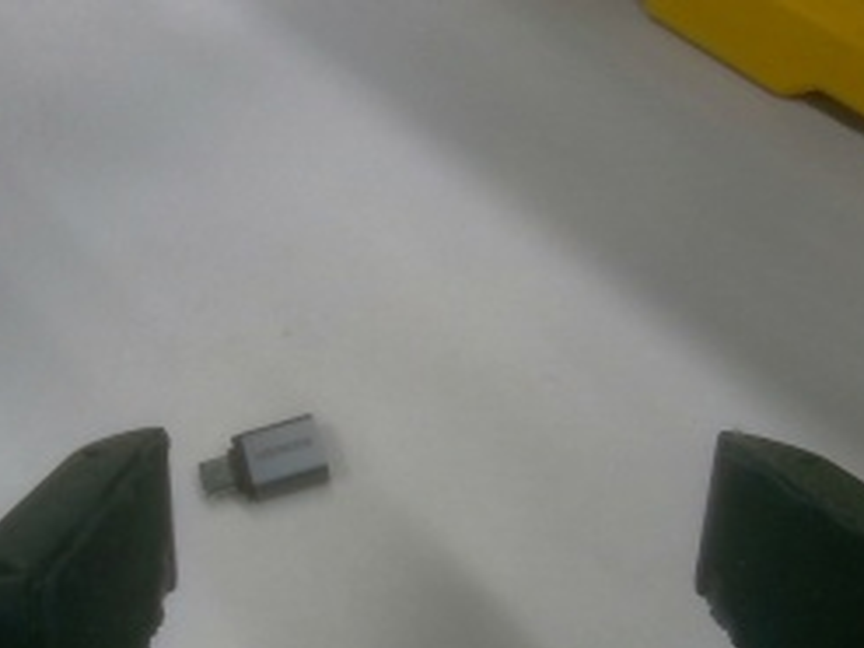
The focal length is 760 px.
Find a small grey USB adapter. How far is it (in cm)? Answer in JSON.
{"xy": [271, 464], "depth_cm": 15.8}
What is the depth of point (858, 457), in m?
0.16
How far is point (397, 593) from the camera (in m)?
0.15
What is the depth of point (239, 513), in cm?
16.1
